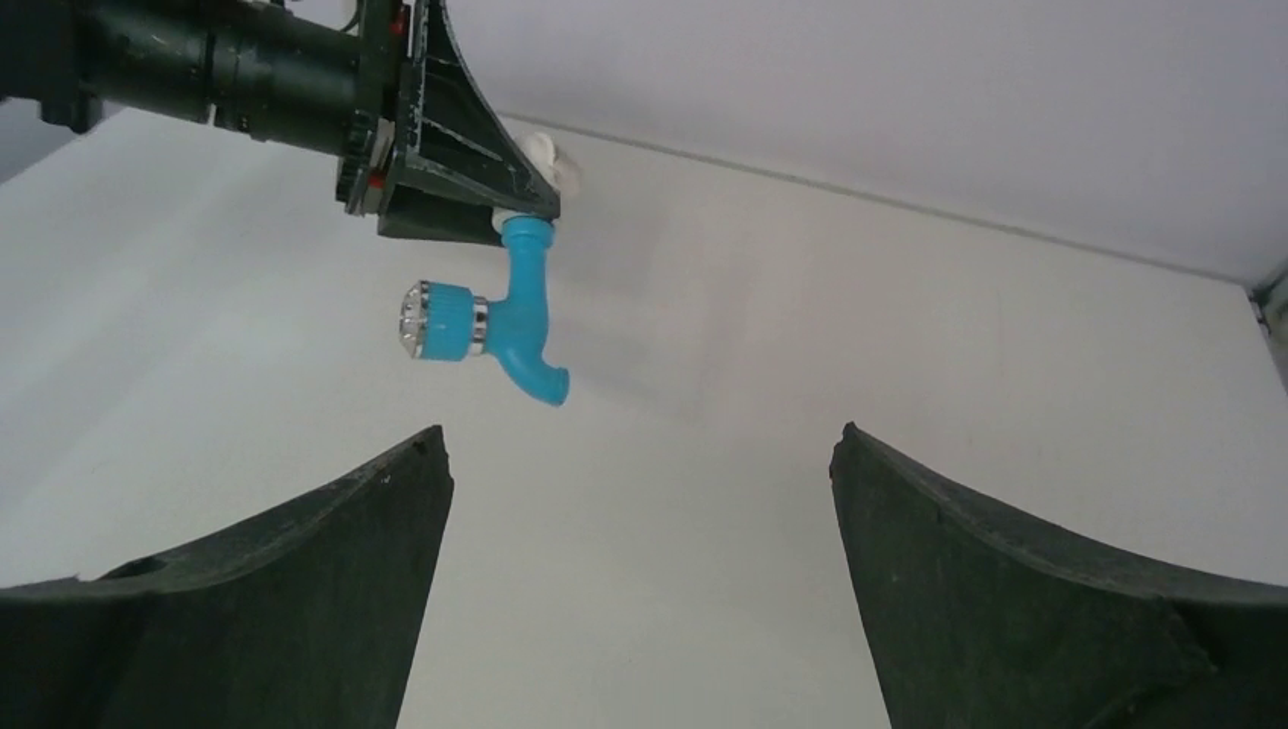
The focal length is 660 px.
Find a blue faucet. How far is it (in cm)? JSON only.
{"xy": [457, 325], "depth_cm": 29.8}
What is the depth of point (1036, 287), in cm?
58.0
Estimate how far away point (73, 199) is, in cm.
57.6
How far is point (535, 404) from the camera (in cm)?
46.9
